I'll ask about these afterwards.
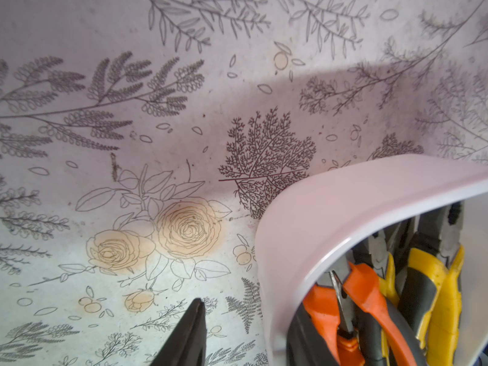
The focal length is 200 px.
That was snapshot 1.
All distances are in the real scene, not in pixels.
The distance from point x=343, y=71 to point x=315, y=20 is 2.8 centimetres.
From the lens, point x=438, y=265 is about 11.9 centimetres away.
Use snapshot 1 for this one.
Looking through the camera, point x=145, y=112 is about 9.7 centimetres away.
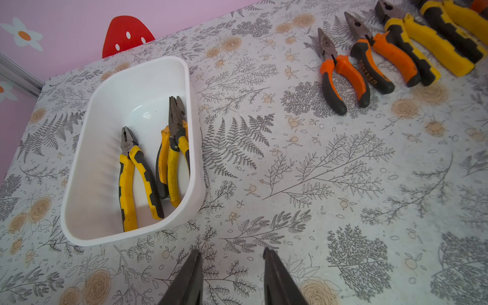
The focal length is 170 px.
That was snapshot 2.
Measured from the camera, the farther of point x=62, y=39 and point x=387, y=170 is point x=62, y=39.
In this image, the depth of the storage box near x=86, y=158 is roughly 22.3 centimetres.
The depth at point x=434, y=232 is 17.1 centimetres.
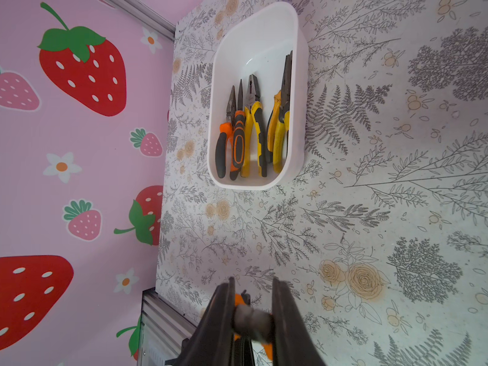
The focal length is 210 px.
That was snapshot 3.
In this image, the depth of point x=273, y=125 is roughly 32.7 centimetres.
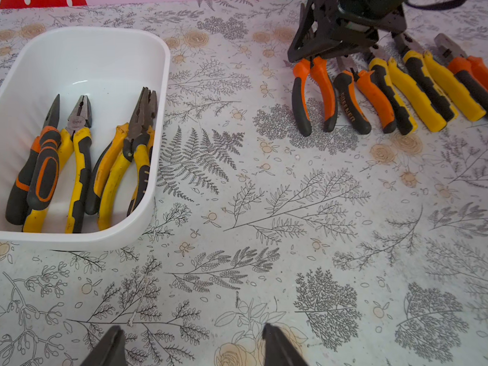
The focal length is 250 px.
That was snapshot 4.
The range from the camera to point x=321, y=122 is 33.3 centimetres.
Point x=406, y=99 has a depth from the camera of 37.5 centimetres.
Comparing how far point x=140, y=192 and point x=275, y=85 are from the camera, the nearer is point x=140, y=192.
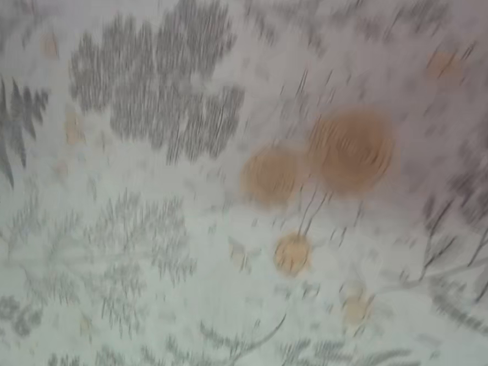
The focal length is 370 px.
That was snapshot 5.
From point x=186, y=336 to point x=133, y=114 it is 13.1 centimetres.
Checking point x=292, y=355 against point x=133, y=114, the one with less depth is point x=292, y=355.
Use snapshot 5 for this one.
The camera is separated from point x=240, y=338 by 19.7 centimetres.
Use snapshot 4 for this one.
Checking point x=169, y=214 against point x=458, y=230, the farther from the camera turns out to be point x=458, y=230.
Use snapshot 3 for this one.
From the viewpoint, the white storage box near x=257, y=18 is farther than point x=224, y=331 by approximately 24.3 centimetres.
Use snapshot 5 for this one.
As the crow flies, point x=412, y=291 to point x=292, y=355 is 6.6 centimetres.
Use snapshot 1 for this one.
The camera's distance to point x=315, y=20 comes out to 10.0 centimetres.
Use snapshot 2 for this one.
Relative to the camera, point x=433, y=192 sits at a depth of 18.5 centimetres.
